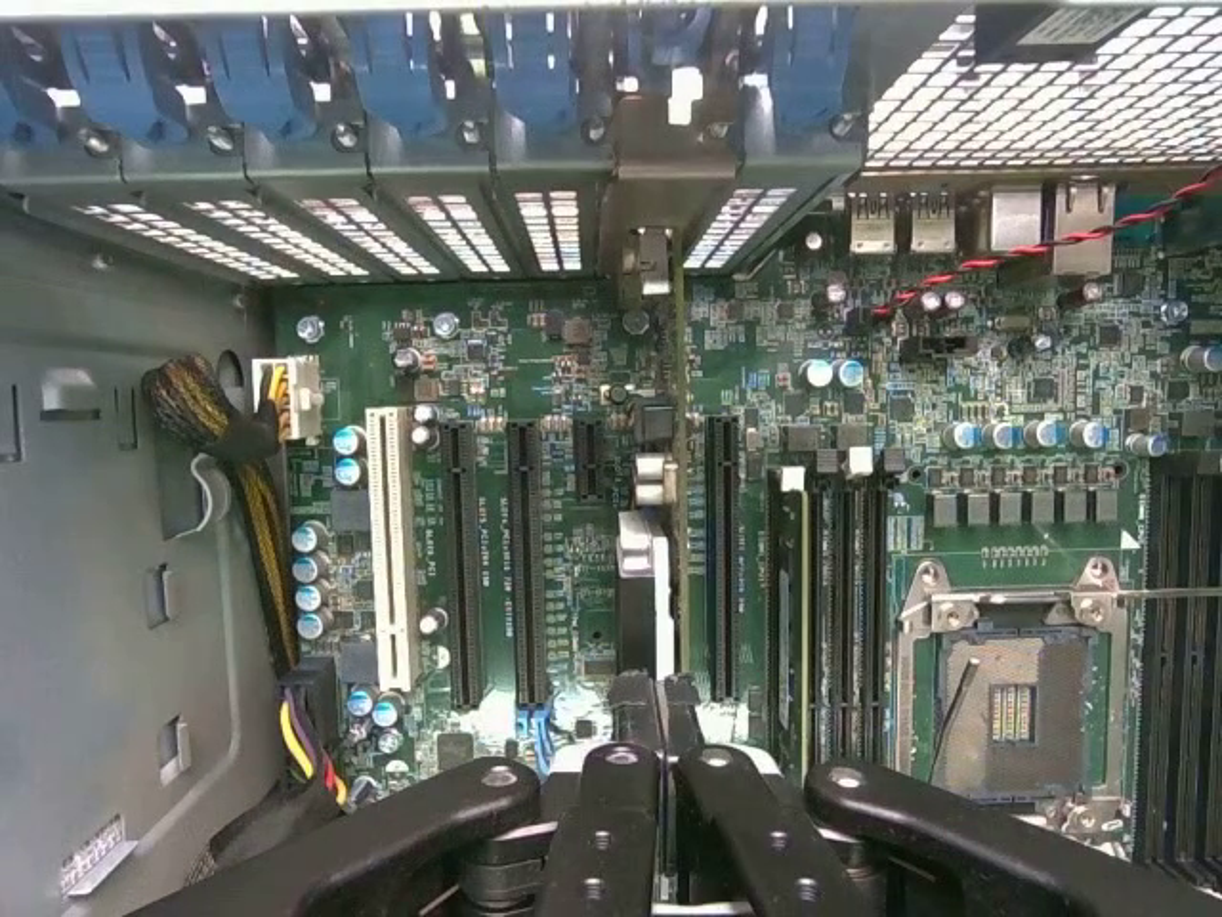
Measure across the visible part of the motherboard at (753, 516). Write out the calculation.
Physical span ≈ 28.0 cm
Edges: (289, 484), (1156, 544)
Span in the image = √((1156 − 289)² + (544 − 484)²) = 869 px
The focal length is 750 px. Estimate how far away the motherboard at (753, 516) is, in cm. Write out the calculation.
Distance = focal length × physical span ÷ span in the image = 750 × 28.0 ÷ 869 = 24.2 cm
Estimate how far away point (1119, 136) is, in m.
0.174
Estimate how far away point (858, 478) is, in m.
0.226
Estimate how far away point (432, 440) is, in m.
0.233
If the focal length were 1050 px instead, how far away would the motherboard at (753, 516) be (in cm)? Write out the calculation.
Distance = focal length × physical span ÷ span in the image = 1050 × 28.0 ÷ 869 = 33.8 cm
